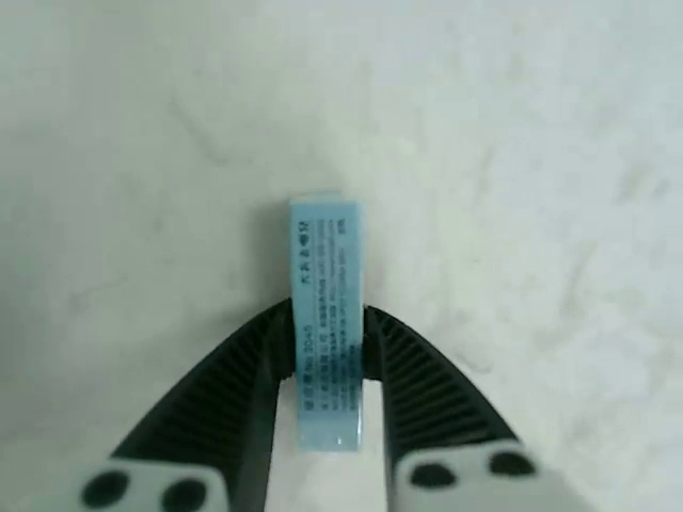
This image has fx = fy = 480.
The light-blue eraser near <328, 309> measures 1.7 centimetres across.
The distance between the camera and the light-blue eraser near <328, 309> comes out to 12.2 centimetres.
The span of the light-blue eraser near <328, 309> along its longest direction is 6.9 centimetres.
